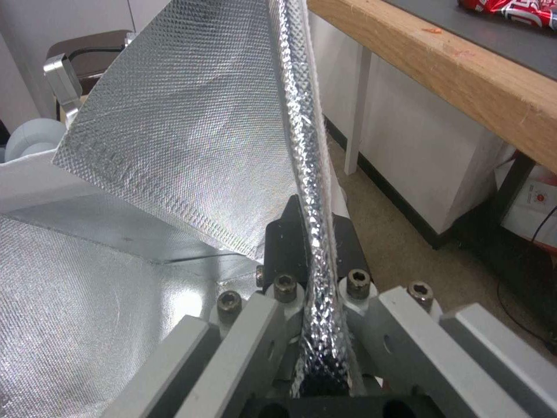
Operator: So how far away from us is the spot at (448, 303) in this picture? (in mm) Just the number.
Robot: 962
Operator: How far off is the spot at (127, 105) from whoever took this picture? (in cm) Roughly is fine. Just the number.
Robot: 14
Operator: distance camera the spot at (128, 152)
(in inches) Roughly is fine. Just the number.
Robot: 6
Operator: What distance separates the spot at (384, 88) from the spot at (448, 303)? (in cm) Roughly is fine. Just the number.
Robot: 63
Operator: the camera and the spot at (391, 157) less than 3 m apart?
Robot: Yes
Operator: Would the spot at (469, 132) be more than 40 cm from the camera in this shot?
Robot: Yes
